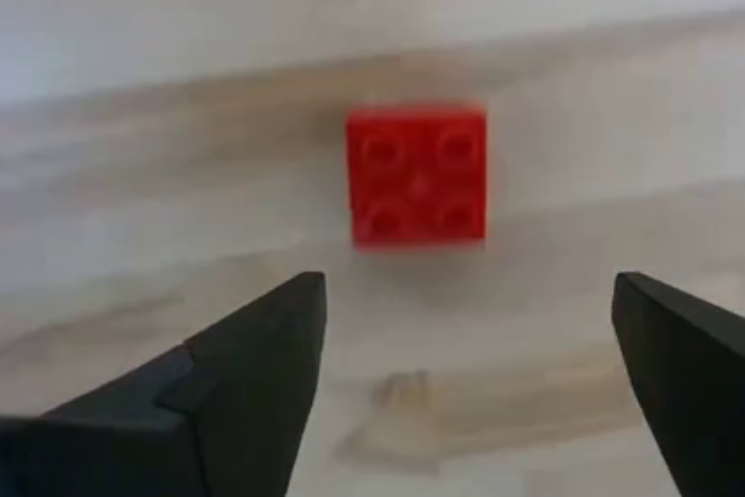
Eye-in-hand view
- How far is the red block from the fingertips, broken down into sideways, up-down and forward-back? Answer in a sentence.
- It's 1.1 cm left, 1.2 cm up and 3.4 cm forward.
